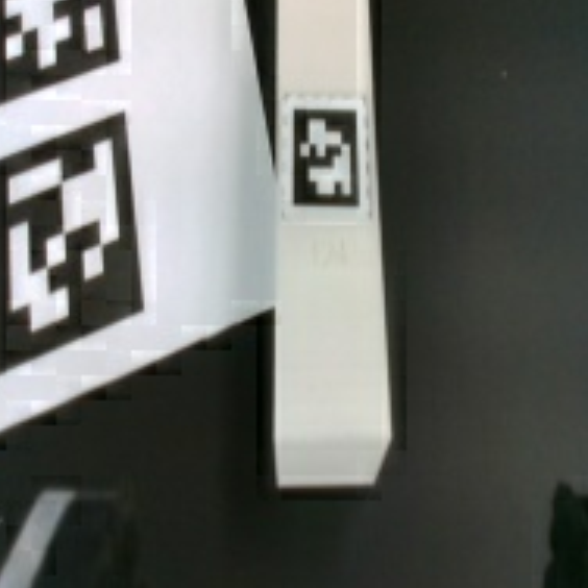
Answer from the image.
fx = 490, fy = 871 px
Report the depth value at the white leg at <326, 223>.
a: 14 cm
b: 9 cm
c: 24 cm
a
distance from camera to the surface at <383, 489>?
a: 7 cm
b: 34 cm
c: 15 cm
c
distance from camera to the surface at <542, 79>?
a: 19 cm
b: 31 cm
a
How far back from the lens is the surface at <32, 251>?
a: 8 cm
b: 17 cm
b
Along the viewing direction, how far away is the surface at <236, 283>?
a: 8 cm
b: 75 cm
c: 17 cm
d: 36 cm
c
